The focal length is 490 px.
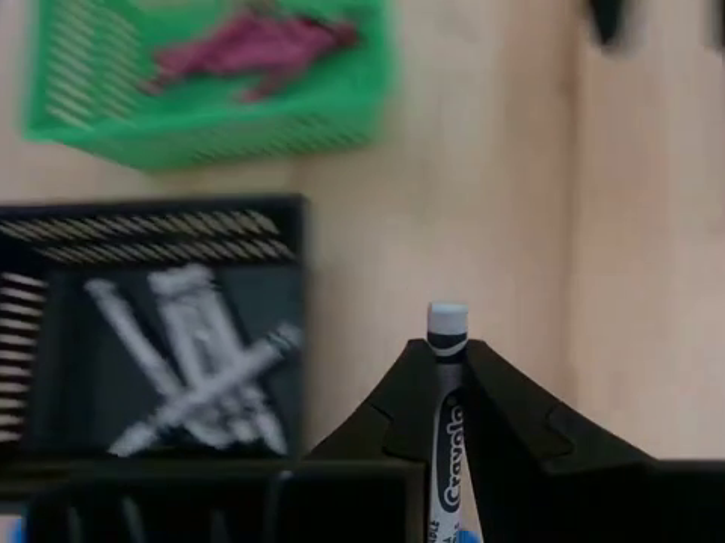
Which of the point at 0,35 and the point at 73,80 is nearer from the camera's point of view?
the point at 73,80

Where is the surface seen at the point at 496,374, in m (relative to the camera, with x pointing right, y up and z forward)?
(0.024, -0.018, 0.085)

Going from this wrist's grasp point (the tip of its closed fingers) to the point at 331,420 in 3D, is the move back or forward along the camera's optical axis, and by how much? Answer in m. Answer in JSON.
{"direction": "forward", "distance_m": 0.107}

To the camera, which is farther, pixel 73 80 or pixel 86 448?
pixel 73 80

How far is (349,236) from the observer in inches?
9.15

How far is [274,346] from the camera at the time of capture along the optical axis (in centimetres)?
22.2

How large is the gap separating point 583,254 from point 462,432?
0.476 feet

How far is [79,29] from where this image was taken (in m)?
0.249

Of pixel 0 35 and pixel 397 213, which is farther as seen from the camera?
pixel 0 35

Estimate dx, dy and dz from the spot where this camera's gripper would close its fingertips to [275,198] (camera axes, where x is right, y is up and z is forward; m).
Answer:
(-0.052, 0.046, 0.078)

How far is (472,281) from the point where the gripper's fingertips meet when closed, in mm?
115

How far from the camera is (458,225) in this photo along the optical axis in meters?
0.225

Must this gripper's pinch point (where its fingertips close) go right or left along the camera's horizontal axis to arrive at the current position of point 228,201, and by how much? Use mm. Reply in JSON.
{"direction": "left", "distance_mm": 70}

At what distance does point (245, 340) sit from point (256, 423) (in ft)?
0.122

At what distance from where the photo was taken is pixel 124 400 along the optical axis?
230 millimetres

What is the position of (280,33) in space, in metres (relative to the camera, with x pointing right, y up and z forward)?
(-0.042, 0.123, 0.257)

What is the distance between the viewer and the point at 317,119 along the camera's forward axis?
20.5 cm

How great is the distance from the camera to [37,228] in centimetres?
21.5

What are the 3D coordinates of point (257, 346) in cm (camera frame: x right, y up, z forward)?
(-4.6, -3.3, 22.3)

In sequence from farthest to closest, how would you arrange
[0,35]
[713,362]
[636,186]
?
[0,35] → [636,186] → [713,362]

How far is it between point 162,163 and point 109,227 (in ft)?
0.169

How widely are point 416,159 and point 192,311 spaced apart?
12.6 centimetres

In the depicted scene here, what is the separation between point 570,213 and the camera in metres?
0.217

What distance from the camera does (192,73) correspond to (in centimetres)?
26.6

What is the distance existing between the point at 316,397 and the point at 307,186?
0.100 m

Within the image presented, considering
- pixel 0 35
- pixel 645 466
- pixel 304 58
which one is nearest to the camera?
pixel 645 466

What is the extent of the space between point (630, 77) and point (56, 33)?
27.3 cm
